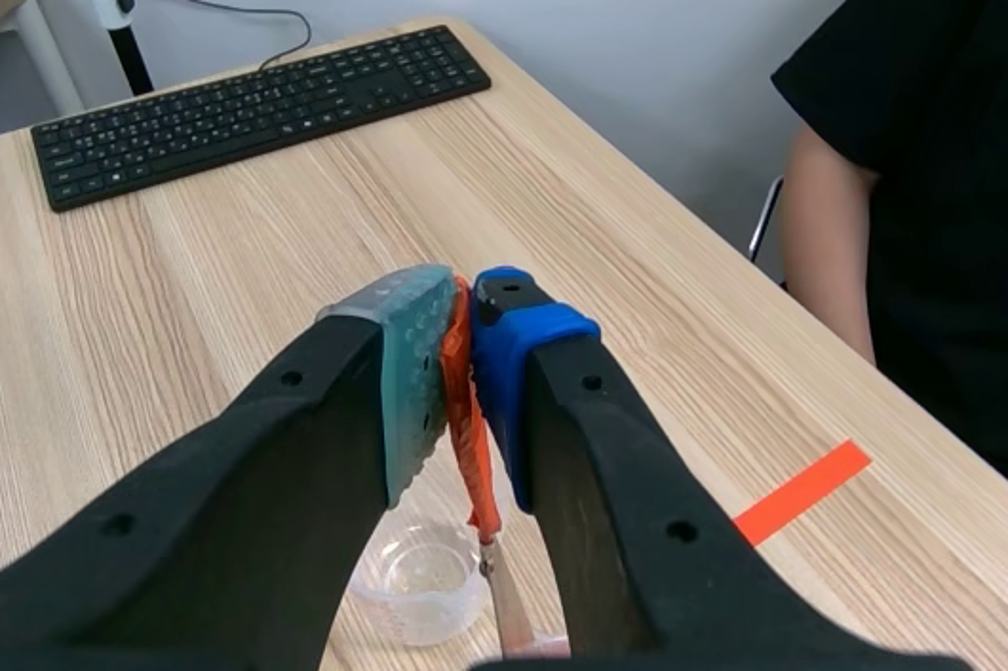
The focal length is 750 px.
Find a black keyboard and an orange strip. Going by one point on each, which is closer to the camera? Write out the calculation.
Black keyboard: pixel (126, 149), depth ≈ 66.7 cm
Orange strip: pixel (763, 519), depth ≈ 45.9 cm
Comparison: 45.9 < 66.7
Answer: orange strip
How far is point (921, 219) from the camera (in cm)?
64.0
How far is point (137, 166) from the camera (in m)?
0.654
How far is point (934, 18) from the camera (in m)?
0.604
